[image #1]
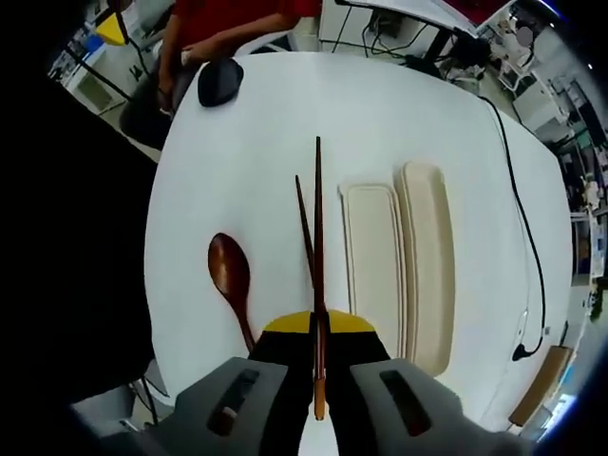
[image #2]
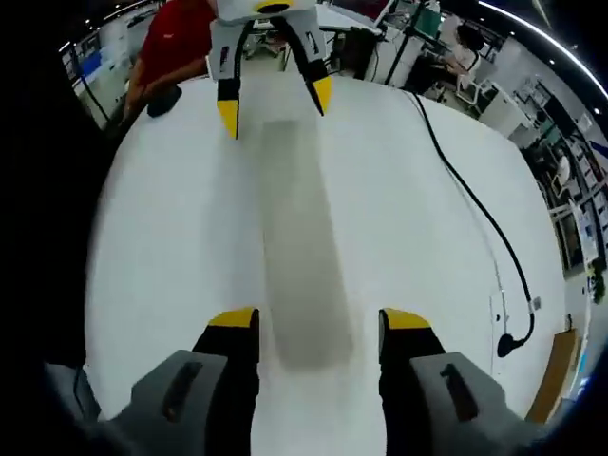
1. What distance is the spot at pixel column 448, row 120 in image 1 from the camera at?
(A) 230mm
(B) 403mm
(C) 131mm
A
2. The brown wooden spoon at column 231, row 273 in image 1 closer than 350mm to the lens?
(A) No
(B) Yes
B
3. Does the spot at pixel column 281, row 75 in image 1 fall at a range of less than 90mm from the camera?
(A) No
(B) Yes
A
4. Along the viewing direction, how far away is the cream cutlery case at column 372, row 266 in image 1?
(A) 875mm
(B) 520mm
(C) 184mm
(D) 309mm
C
